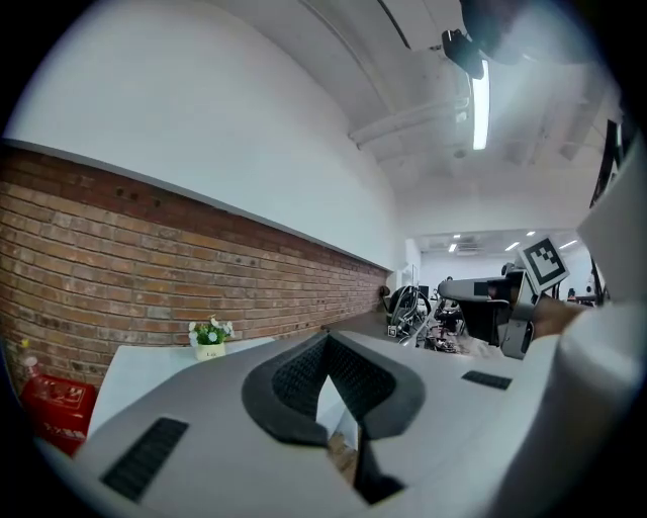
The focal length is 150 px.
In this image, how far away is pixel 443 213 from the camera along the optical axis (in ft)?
7.215

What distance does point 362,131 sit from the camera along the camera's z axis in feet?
4.427

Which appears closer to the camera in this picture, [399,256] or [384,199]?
[384,199]

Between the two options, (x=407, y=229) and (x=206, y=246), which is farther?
(x=407, y=229)

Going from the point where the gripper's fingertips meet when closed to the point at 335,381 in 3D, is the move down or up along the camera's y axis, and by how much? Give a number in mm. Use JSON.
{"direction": "down", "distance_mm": 34}

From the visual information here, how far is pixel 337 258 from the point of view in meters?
1.434

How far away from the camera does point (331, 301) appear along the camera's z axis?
135.1 cm

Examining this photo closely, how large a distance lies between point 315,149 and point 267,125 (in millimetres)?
425

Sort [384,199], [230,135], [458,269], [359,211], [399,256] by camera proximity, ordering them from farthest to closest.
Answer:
1. [458,269]
2. [399,256]
3. [384,199]
4. [359,211]
5. [230,135]

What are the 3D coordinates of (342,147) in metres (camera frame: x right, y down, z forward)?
(0.189, -1.095, 1.310)

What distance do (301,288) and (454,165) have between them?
10.165 feet

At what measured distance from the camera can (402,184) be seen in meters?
2.583

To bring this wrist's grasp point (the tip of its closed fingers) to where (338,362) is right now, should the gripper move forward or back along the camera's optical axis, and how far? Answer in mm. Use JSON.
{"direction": "back", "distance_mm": 19}

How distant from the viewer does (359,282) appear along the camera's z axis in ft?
5.855

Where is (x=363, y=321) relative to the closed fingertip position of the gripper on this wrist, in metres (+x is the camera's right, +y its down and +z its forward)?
(0.414, 0.611, 1.392)

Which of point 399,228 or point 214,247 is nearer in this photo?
point 214,247

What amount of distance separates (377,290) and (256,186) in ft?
7.020

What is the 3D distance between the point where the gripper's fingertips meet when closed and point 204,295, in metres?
0.764

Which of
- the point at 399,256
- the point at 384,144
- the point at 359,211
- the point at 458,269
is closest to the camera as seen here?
the point at 359,211

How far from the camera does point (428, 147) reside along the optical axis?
159.3cm

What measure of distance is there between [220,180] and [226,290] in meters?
0.526

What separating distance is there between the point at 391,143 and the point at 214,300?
254.1cm

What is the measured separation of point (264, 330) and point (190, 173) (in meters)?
0.888

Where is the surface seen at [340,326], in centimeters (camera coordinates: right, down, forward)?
(15.1, 60.3, 127.1)

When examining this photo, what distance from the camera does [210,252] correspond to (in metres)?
0.639

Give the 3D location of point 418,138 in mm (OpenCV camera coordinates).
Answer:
(1244, -1572, 1500)

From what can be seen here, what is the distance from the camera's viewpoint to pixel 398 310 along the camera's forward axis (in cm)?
127.4
